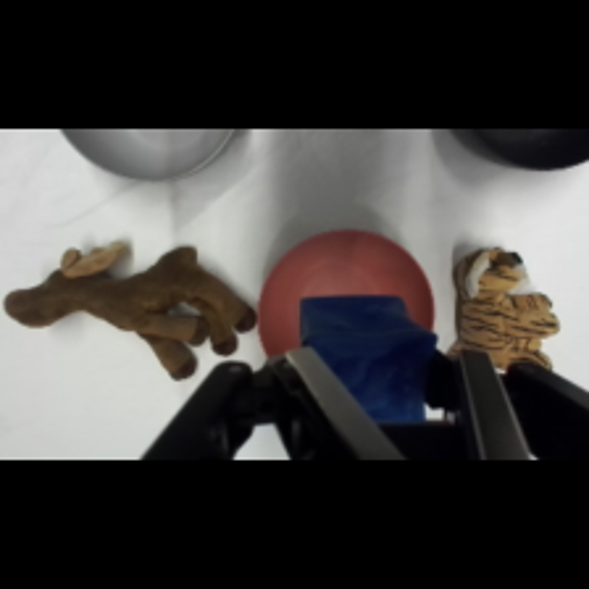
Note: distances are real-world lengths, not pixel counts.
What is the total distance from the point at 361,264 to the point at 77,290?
0.963 ft

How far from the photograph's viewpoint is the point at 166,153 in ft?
1.102

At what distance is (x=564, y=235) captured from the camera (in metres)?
0.360

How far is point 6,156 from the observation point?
0.338m

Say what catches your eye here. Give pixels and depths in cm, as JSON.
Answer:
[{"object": "pink bowl", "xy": [340, 280], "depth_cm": 36.2}, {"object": "blue cube", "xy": [366, 353], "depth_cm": 12.2}, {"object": "striped tiger toy", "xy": [500, 311], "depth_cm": 32.3}, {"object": "brown plush animal", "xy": [138, 298], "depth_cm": 31.2}]

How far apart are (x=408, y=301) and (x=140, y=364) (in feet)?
1.052

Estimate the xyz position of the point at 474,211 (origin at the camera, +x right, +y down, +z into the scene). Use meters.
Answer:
(0.199, -0.097, 0.355)

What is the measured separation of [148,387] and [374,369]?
349 mm

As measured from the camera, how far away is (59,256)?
0.359 meters

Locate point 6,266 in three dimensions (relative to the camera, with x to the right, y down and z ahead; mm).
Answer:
(-328, -36, 360)

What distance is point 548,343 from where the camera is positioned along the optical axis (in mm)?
384

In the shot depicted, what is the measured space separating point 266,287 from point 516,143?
12.01 inches

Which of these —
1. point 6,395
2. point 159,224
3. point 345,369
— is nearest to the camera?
point 345,369

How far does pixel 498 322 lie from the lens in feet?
1.060

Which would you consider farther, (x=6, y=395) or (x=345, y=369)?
(x=6, y=395)

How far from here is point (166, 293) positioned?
1.051ft

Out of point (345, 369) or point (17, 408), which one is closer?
point (345, 369)

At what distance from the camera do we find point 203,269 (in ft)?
1.121
